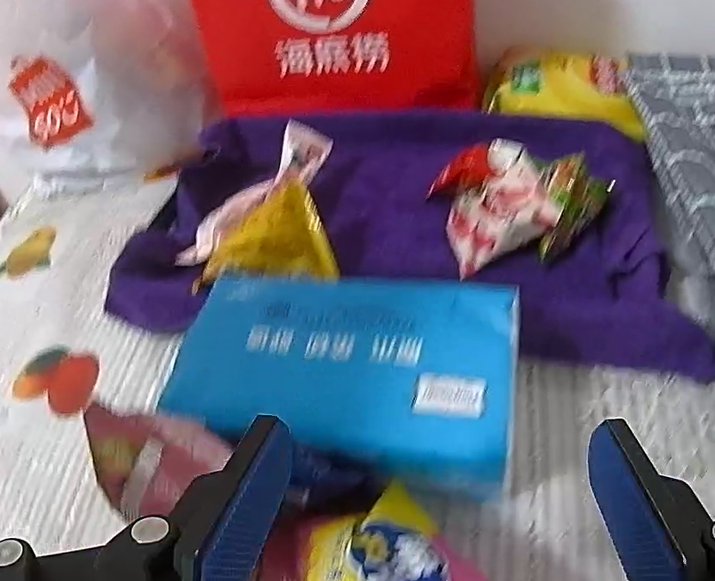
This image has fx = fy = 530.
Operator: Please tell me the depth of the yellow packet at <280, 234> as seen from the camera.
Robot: 31.1cm
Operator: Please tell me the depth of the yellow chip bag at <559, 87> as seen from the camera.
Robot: 39.4cm
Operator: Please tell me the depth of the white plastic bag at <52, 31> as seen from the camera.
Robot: 35.2cm
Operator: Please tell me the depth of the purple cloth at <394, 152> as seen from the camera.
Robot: 42.0cm
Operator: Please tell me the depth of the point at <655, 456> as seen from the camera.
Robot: 21.6cm
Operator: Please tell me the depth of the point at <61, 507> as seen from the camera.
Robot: 25.2cm
